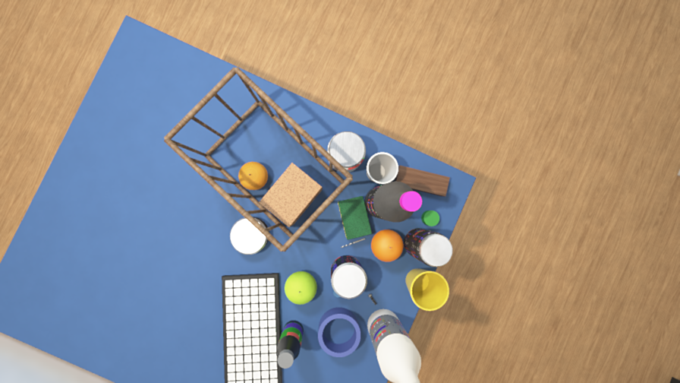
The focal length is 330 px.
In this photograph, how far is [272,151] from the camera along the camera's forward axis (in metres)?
0.796

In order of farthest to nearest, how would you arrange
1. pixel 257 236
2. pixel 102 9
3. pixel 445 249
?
1. pixel 102 9
2. pixel 257 236
3. pixel 445 249

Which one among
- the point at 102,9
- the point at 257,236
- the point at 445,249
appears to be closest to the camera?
the point at 445,249

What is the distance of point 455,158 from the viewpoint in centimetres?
148.7

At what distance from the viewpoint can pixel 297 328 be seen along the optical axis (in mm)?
739

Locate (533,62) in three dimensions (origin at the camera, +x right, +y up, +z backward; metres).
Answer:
(0.881, 0.587, -1.518)

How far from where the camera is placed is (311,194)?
2.286 ft

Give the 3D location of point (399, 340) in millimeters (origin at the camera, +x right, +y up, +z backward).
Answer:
(110, -273, -612)

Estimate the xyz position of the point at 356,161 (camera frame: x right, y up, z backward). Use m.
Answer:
(0.035, 0.064, -0.707)

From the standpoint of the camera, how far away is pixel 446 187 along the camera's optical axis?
0.785 metres

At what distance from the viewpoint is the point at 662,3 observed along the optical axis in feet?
5.094

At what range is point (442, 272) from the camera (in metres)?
1.466

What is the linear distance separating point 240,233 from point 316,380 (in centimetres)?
38.7

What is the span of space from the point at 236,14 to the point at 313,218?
4.211 feet

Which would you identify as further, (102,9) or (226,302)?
(102,9)

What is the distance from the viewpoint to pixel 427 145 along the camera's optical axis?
1.485m

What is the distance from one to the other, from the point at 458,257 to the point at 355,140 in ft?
3.255

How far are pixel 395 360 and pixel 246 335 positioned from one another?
1.193ft

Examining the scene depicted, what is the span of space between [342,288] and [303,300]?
0.342ft

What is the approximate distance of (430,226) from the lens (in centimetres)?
78.2

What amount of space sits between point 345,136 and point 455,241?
0.974 metres

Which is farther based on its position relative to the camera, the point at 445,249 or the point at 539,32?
the point at 539,32

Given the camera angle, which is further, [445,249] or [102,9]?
[102,9]
